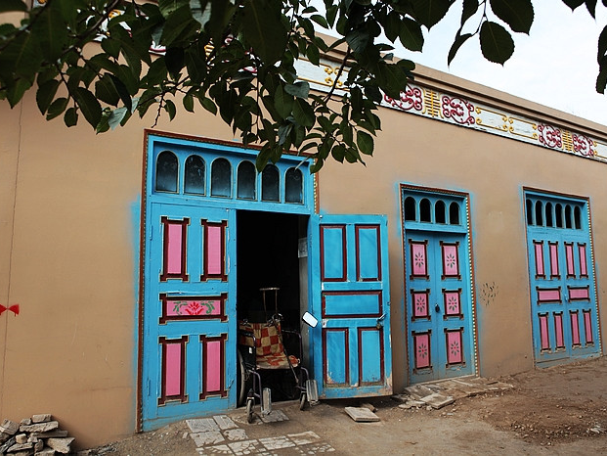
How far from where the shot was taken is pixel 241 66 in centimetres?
188

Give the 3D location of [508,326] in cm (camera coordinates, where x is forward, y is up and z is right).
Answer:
(652, -135, 282)

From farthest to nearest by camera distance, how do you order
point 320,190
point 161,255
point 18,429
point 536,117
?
point 536,117
point 320,190
point 161,255
point 18,429

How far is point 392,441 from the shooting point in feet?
13.5

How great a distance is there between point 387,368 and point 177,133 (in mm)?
3176

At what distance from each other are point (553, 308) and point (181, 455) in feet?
19.5

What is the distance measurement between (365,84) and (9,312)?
10.8ft

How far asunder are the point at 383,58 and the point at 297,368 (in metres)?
3.64

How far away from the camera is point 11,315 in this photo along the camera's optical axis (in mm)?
3705

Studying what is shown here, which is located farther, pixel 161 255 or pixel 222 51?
pixel 161 255

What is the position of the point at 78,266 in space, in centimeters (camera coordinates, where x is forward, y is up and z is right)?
(398, -32, -189)

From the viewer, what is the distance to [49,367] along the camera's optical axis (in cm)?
377

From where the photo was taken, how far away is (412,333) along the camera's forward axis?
18.8 ft

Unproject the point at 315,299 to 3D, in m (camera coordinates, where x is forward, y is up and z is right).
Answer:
(4.90, -0.74, 0.12)

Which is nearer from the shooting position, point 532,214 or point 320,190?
point 320,190

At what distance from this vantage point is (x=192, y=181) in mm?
4614

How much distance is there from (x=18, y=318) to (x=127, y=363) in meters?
0.92

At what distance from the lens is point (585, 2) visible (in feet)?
4.06

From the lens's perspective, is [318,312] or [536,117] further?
[536,117]

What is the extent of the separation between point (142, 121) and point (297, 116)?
120 inches

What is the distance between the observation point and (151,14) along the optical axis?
4.82 ft

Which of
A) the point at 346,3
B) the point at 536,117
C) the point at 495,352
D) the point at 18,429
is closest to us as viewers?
the point at 346,3

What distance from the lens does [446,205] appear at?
628 centimetres
